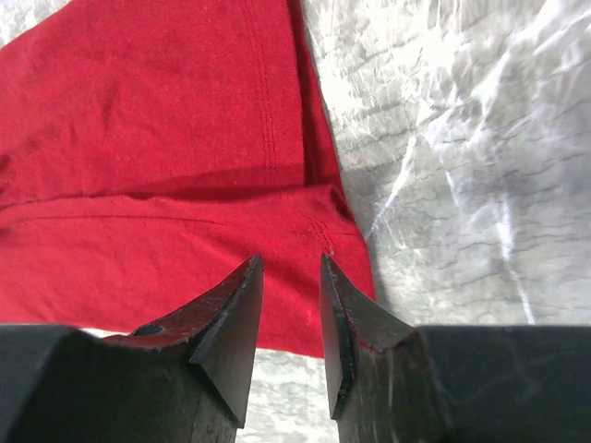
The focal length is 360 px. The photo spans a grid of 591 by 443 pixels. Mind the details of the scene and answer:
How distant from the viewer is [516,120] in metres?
0.14

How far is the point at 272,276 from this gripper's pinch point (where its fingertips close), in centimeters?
7.0

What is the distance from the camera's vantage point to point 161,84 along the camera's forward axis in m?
0.20

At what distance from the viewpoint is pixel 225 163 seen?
7.93 inches

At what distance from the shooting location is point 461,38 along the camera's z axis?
0.470ft

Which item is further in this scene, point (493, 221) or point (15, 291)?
point (15, 291)

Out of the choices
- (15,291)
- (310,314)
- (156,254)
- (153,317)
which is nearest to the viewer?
(310,314)

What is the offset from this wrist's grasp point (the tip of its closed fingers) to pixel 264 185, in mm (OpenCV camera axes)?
(-15, -37, 47)

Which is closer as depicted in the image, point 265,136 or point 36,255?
point 265,136

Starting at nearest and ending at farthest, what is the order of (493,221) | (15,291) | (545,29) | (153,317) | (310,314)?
(545,29) < (493,221) < (310,314) < (153,317) < (15,291)

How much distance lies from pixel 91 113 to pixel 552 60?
0.807 feet

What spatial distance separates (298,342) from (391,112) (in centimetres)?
14.7

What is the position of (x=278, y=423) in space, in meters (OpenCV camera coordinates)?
(-0.019, 0.162, 0.286)

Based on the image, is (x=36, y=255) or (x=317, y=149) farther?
(x=36, y=255)

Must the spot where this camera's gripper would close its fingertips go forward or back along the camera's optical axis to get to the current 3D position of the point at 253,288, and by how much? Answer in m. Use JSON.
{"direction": "back", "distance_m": 0.032}

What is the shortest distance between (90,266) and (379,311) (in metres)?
0.29

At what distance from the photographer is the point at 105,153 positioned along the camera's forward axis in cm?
24.3

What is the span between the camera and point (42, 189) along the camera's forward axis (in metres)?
0.29

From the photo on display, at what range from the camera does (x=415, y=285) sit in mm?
192

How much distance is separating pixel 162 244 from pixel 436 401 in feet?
0.81

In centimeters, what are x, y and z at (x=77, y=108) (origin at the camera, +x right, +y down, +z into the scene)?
(-14.5, -7.1, 23.0)

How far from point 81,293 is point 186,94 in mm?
231

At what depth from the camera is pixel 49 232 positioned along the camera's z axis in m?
0.31

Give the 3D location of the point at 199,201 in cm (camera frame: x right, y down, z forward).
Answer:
(-6.2, -1.1, 21.6)

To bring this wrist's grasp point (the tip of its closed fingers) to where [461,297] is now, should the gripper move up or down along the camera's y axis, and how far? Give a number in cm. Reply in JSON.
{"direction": "down", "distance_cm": 2.1}

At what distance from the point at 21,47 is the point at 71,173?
87 millimetres

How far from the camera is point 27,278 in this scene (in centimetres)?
35.9
